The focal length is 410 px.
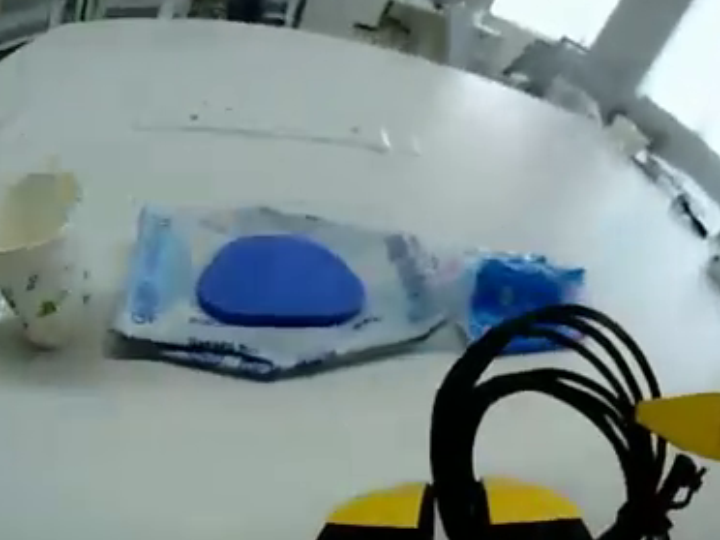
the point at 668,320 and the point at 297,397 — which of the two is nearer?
the point at 297,397

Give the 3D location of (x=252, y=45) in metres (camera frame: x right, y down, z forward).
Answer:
(-0.222, -0.427, 0.687)

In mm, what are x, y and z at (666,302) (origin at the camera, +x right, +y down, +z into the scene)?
(390, 35, 420)

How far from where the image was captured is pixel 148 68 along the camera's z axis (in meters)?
0.51

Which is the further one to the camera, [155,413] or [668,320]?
[668,320]

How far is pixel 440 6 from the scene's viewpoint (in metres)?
2.77

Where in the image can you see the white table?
(68, 451)

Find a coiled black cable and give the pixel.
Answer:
[546, 413]

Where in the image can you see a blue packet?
[523,293]

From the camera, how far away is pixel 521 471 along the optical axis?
0.696 feet

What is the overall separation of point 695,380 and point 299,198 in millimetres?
448

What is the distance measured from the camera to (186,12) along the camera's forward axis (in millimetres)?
2115

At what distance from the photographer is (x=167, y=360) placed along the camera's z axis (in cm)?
21.3

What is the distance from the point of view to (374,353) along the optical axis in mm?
255

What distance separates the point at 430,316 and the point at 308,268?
88 mm

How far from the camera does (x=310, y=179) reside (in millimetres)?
384

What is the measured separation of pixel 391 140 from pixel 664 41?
2.54 meters

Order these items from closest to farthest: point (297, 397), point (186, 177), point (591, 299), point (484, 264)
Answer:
point (297, 397) < point (484, 264) < point (186, 177) < point (591, 299)

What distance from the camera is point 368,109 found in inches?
22.08

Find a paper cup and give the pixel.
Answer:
(43,246)

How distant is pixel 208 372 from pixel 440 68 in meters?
0.94
